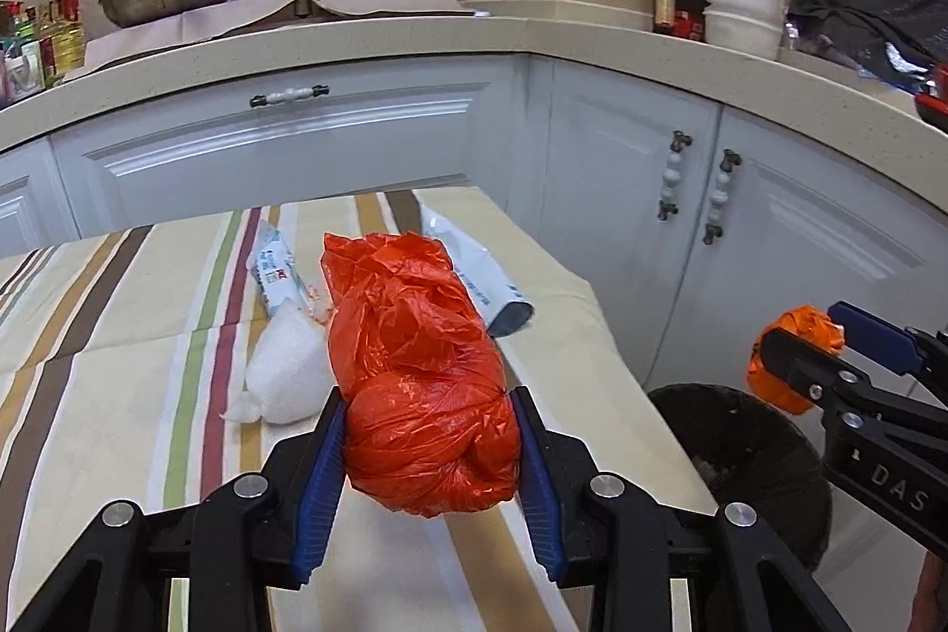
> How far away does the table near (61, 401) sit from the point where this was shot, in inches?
about 8.4in
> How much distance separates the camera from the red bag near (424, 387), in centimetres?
about 10.4cm
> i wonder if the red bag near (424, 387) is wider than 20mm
yes
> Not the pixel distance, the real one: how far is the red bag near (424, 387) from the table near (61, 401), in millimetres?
about 263mm
